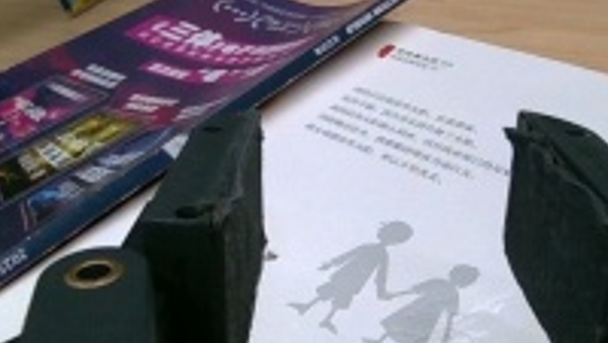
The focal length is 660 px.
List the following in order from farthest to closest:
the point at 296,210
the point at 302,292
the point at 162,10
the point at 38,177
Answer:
the point at 162,10 > the point at 38,177 > the point at 296,210 > the point at 302,292

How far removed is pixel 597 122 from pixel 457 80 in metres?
0.05

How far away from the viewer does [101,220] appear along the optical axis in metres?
0.20

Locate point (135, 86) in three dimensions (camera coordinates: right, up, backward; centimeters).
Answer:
(-7.8, 4.0, -31.1)

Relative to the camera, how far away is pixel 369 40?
257mm

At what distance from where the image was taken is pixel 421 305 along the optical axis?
0.16 metres

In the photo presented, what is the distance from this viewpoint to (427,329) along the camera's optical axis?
0.502 ft

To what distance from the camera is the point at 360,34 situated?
259 millimetres

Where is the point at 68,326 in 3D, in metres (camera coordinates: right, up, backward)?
(-0.022, -0.015, -0.064)

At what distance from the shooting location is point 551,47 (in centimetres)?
30.8

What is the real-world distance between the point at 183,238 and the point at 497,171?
0.14m

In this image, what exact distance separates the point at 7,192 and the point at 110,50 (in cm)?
11.4

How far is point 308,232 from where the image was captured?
182 mm

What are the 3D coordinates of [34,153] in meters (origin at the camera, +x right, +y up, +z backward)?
(-0.110, 0.008, -0.277)

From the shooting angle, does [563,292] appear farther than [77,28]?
No

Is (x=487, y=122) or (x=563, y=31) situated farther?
(x=563, y=31)

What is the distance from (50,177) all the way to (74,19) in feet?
0.57

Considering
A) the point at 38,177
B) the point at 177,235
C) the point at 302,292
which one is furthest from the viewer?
the point at 38,177

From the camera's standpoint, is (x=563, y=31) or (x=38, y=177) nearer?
(x=38, y=177)

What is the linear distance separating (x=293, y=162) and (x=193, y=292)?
0.433ft

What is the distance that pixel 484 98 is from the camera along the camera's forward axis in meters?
0.22

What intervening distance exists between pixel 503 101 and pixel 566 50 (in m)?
0.11

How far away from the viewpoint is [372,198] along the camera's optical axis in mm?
188
